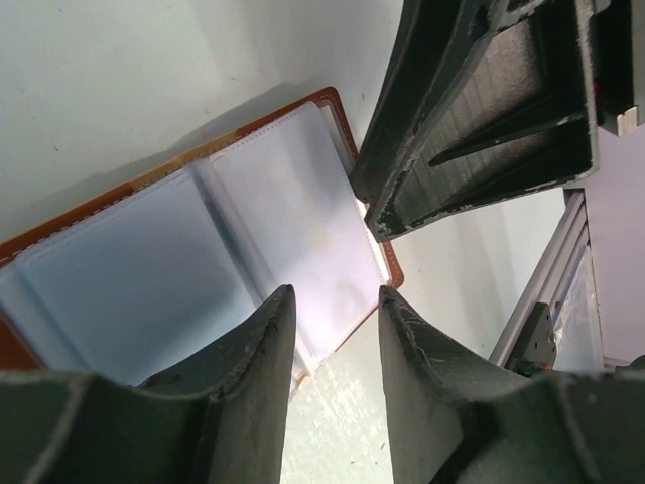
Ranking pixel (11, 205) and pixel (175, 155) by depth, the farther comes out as pixel (175, 155).
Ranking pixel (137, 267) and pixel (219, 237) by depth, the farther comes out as pixel (219, 237).
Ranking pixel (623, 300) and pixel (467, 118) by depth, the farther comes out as pixel (623, 300).
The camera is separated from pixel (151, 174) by 0.141 metres.
